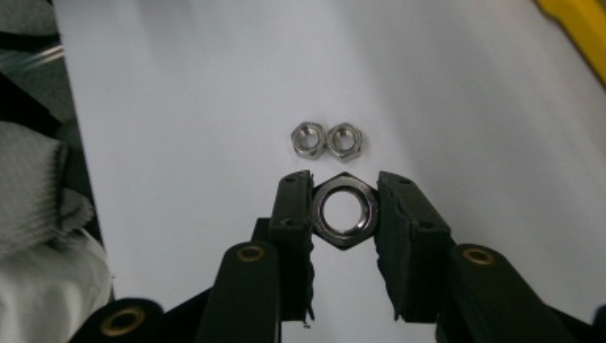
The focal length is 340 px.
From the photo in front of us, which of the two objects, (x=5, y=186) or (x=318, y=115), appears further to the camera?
(x=5, y=186)

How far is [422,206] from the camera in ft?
0.27

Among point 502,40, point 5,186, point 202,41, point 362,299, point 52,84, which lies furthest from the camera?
point 52,84

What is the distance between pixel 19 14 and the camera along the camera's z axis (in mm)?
1084

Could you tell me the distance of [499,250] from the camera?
0.617ft

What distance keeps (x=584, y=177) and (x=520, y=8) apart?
0.12 metres

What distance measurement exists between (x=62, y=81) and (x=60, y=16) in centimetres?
89.0

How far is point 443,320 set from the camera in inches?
2.81

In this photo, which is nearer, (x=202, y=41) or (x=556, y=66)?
(x=556, y=66)

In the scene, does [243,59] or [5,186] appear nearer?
[243,59]

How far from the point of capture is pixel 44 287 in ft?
0.96

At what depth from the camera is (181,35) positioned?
0.881ft

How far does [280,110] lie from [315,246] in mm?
94

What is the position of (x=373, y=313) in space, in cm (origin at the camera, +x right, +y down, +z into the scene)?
(4.0, 8.0, 19.1)

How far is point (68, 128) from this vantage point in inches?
14.08

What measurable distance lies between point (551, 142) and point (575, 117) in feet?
0.07

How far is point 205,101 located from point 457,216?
185mm

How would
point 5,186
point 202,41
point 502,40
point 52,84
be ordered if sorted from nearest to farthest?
point 502,40, point 202,41, point 5,186, point 52,84

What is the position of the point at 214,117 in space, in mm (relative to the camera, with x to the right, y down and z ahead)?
(-62, -38, 243)

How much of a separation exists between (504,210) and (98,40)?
1.059 ft

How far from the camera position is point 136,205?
23.5 centimetres

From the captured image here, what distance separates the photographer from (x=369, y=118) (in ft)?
0.73

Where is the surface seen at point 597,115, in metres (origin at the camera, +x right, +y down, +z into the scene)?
(0.174, -0.033, 0.198)
